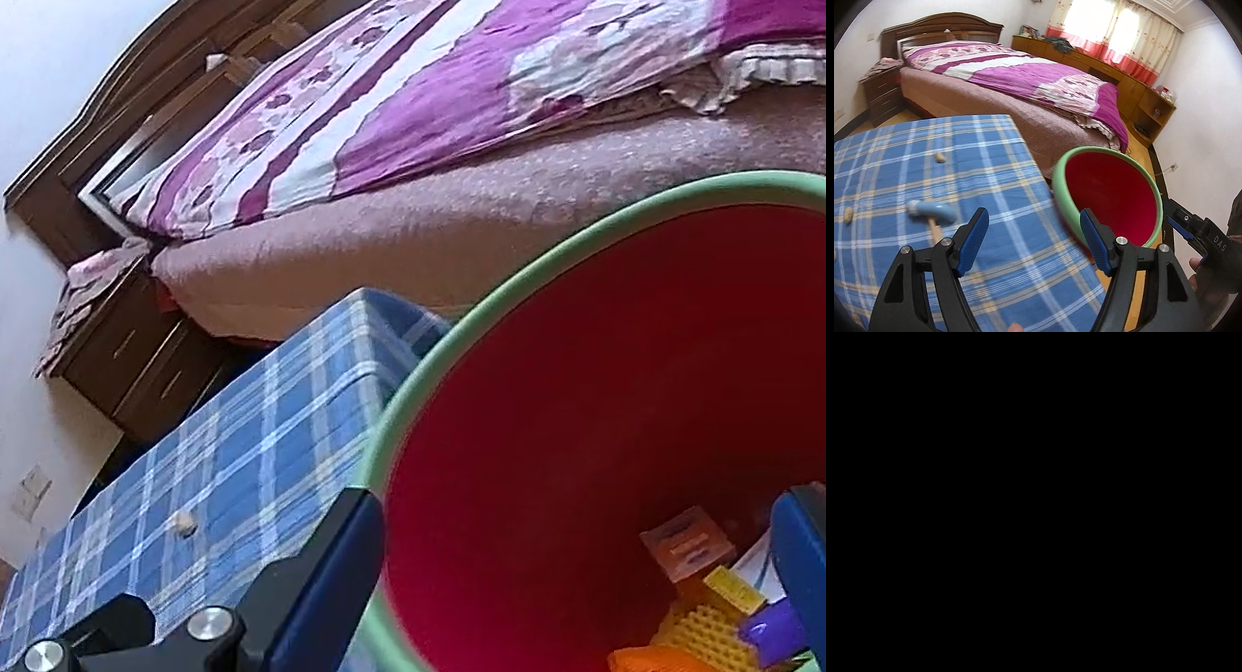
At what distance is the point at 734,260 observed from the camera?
0.850 ft

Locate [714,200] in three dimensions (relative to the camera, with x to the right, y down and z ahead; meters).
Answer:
(0.129, -0.060, 0.250)

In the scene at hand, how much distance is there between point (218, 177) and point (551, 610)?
1682 millimetres

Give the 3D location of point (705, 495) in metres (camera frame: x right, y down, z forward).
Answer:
(0.187, 0.107, 0.376)

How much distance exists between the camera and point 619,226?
0.289 m

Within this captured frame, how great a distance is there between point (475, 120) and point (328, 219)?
35.7 centimetres

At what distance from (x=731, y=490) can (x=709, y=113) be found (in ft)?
1.173

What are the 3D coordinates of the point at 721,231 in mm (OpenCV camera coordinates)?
(134, -47, 255)

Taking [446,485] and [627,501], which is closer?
[446,485]

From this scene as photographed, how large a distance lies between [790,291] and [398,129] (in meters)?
0.769

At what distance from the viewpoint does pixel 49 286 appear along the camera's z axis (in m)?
1.923

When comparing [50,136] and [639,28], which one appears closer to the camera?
[639,28]

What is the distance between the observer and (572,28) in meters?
0.715

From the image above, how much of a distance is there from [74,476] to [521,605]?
209.6 cm

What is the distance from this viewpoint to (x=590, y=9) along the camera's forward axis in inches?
32.42

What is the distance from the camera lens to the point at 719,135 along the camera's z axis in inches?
20.09

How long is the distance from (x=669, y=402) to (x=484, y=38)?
102.6cm

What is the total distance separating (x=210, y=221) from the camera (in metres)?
1.606

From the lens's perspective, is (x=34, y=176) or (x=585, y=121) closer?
(x=585, y=121)

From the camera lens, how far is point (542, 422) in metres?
0.332

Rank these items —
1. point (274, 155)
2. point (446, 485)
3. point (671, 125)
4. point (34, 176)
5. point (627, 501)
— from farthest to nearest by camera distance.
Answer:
1. point (34, 176)
2. point (274, 155)
3. point (671, 125)
4. point (627, 501)
5. point (446, 485)

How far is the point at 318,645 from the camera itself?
0.087 meters

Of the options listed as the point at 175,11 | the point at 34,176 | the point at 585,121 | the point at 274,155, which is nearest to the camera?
the point at 585,121
